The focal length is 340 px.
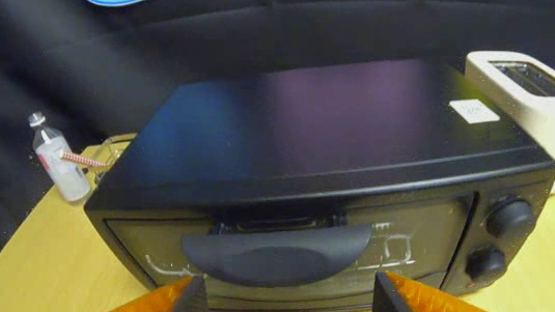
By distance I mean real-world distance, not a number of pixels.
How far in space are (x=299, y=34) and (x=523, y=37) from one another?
23.90 inches

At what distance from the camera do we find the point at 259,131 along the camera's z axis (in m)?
0.249

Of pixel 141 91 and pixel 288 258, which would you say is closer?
pixel 288 258

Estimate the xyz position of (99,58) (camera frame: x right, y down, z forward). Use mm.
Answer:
(-397, -243, 650)

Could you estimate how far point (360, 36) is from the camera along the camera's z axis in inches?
26.49

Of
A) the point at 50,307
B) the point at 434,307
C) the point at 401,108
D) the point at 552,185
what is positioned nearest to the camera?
the point at 434,307

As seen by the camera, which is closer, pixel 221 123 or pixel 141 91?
pixel 221 123

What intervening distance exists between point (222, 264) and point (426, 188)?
0.403 ft

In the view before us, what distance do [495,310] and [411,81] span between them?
10.63 inches

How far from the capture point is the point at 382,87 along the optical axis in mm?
286

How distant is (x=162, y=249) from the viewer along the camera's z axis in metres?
0.221

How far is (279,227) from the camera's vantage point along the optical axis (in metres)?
0.191

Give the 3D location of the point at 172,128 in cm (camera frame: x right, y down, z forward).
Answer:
(-9.0, -2.7, 28.0)

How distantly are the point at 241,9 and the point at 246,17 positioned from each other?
0.069 ft

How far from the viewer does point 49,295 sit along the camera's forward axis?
352 millimetres

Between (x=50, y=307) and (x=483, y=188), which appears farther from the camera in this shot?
(x=50, y=307)

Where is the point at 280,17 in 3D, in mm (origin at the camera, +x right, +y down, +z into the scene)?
(5, -328, 646)

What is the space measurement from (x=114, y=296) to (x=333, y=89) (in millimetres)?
367

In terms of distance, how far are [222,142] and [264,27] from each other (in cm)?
50.6

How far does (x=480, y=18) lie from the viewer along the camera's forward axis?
2.111 ft

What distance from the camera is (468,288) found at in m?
0.254

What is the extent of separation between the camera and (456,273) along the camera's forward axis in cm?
23.8

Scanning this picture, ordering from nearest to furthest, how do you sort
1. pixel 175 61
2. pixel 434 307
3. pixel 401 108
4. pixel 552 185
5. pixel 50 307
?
pixel 434 307 → pixel 552 185 → pixel 401 108 → pixel 50 307 → pixel 175 61
